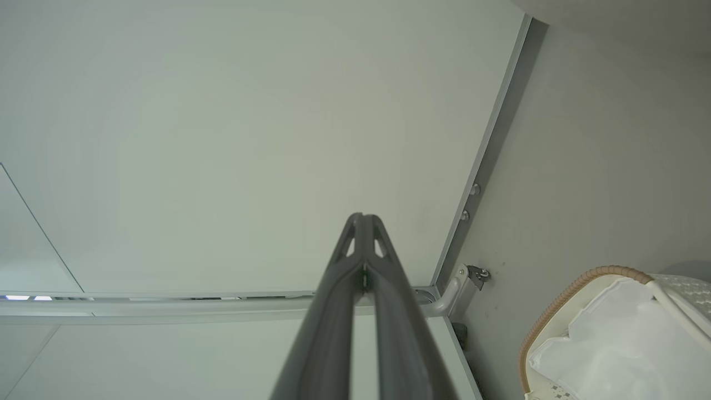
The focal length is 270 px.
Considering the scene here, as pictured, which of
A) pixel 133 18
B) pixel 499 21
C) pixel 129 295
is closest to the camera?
pixel 133 18

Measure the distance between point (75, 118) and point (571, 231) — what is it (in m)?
1.044

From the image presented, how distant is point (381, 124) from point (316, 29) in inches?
9.45

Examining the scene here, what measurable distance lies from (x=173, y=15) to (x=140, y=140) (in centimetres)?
27.4

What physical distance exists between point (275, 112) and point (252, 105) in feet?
0.163

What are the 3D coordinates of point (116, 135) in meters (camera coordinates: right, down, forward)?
(-0.526, -0.139, 0.580)

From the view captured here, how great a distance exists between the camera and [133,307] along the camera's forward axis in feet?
2.484

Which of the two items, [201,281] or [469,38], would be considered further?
[201,281]

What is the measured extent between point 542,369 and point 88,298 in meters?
1.147

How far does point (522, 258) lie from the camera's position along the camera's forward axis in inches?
25.51

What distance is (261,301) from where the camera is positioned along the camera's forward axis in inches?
33.54

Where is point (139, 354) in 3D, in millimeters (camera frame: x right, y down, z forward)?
(-547, 394, 664)

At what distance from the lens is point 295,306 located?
2.832 feet

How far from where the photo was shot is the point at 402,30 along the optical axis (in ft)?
1.799

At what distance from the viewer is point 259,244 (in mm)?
794

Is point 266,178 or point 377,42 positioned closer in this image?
point 377,42

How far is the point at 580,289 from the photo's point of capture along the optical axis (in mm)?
355

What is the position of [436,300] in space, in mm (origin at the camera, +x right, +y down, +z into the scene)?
(258, 326, 863)

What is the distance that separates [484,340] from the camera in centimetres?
79.0

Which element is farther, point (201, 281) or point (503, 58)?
point (201, 281)

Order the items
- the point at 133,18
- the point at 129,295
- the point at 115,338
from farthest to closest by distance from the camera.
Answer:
the point at 129,295
the point at 115,338
the point at 133,18

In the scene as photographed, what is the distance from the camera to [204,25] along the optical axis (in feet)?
1.667

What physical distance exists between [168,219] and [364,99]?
0.594m
